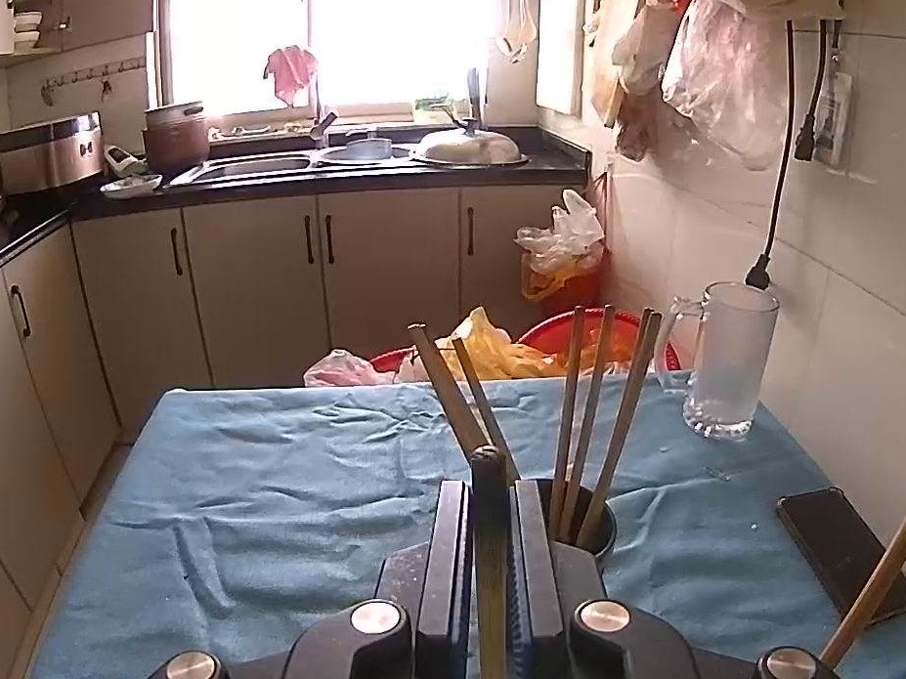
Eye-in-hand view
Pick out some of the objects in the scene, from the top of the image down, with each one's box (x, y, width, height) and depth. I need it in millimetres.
- white plastic bag: [516, 189, 89, 85]; 1347 mm
- clear glass mug: [655, 281, 124, 159]; 567 mm
- white plastic bag: [304, 350, 90, 38]; 1045 mm

